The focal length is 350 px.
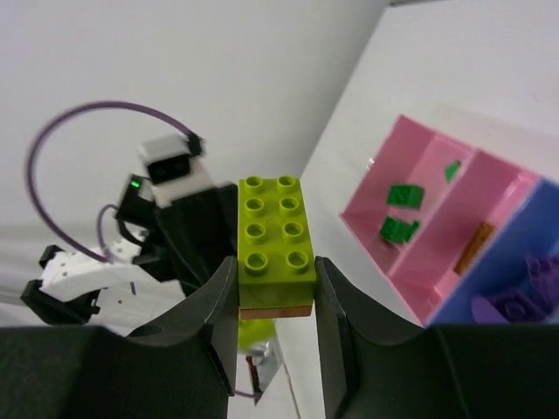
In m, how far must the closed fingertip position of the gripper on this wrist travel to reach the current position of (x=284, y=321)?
0.61

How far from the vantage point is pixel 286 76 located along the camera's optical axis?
839mm

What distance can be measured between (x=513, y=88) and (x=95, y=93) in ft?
2.63

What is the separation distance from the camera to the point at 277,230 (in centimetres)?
15.1

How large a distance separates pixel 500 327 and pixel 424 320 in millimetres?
328

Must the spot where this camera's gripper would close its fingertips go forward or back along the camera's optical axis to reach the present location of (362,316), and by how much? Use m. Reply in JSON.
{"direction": "back", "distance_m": 0.066}

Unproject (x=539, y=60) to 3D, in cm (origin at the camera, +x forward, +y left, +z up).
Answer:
(38.0, -28.3, 17.1)

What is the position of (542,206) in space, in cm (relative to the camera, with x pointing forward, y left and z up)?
(27.6, -20.9, 0.6)

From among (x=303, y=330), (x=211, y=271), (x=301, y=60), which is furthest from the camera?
(x=301, y=60)

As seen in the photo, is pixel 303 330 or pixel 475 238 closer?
pixel 303 330

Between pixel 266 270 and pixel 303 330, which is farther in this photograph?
pixel 266 270

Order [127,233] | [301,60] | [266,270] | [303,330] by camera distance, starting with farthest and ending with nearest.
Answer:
[301,60] → [127,233] → [266,270] → [303,330]

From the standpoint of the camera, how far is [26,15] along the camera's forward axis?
0.68 meters

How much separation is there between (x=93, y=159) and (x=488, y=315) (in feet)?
2.88

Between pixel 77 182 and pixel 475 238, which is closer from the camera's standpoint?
pixel 475 238

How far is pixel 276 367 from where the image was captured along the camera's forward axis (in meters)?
0.68

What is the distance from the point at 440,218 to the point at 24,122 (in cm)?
88.9

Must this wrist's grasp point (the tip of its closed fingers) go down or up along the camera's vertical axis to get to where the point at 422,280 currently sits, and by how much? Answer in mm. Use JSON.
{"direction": "down", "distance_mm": 55}

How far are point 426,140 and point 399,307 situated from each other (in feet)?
0.76

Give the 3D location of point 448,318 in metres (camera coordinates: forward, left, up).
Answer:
(0.320, -0.153, -0.098)

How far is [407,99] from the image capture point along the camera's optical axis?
57.6cm

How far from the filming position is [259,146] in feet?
2.98

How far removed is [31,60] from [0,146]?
0.22 metres

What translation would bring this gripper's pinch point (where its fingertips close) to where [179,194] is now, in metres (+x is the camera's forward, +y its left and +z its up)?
(0.170, 0.096, 0.040)

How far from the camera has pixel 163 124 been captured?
2.737 feet

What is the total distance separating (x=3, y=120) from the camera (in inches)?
30.06

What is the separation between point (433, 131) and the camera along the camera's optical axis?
0.42 metres
